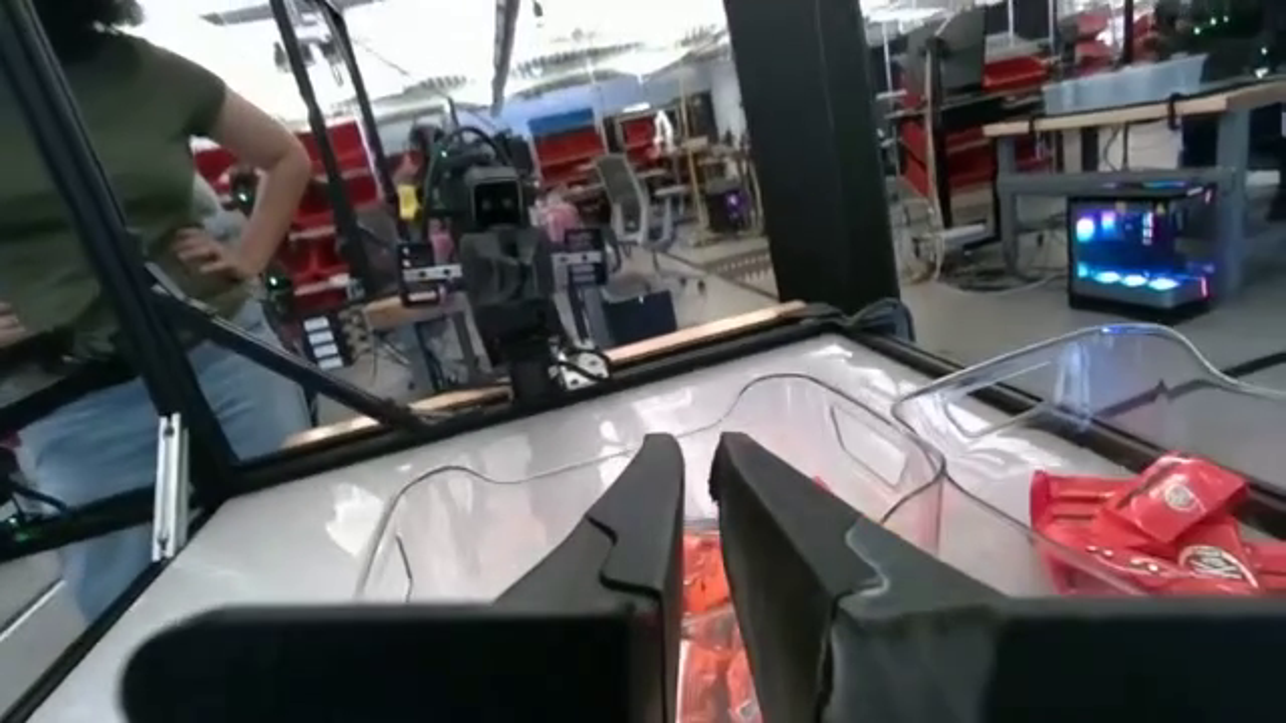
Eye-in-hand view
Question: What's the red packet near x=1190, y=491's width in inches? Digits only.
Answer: 1.4

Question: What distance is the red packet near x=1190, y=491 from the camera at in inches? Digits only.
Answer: 12.6

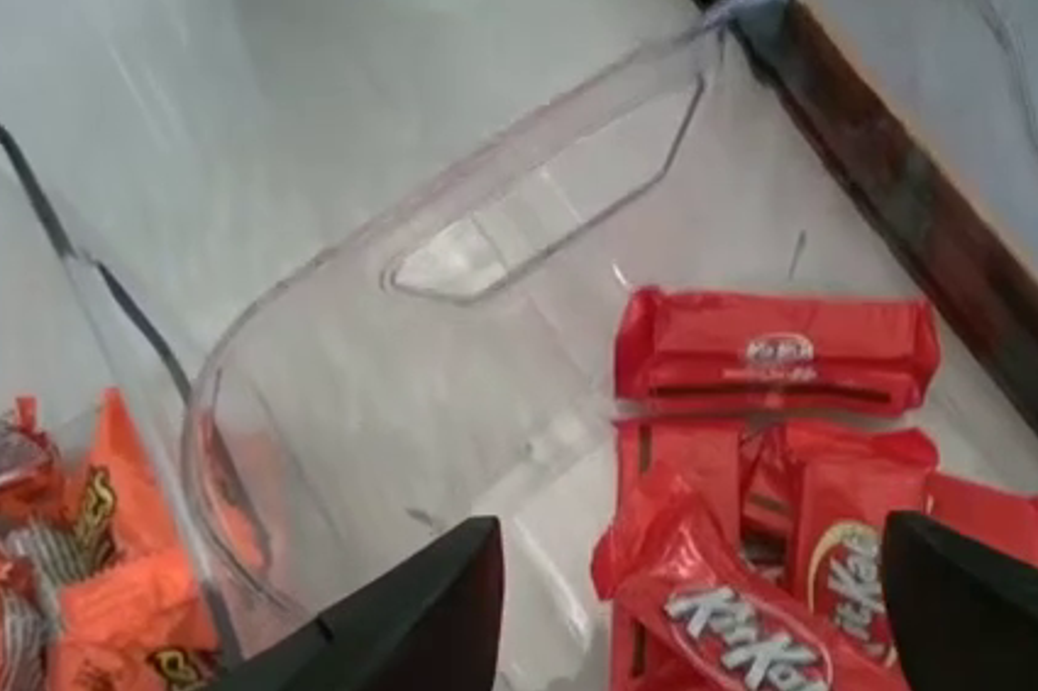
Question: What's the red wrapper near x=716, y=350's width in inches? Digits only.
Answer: 1.1

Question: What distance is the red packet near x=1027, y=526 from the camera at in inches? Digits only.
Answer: 7.7

